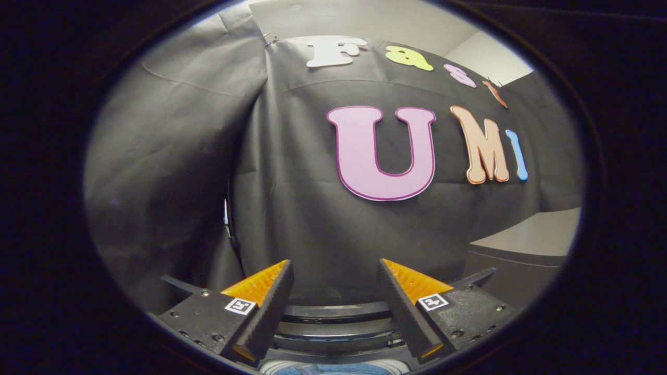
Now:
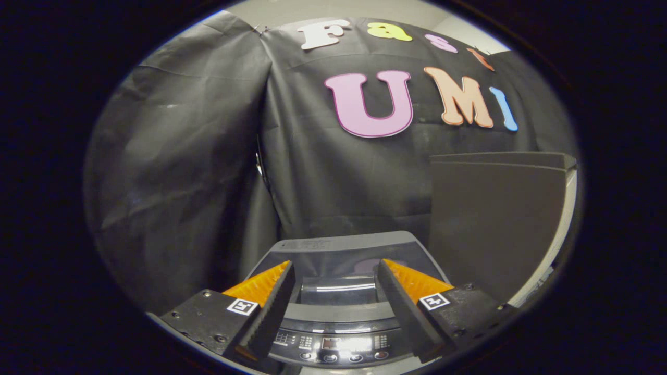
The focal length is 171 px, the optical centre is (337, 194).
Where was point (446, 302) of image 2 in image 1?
on the gripper
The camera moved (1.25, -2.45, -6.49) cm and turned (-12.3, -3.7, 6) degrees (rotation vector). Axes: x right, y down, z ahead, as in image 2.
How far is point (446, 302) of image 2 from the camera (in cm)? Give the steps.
Match in image 1: it moves with the camera, so can't triangulate
Depth by eye: about 5.5 cm
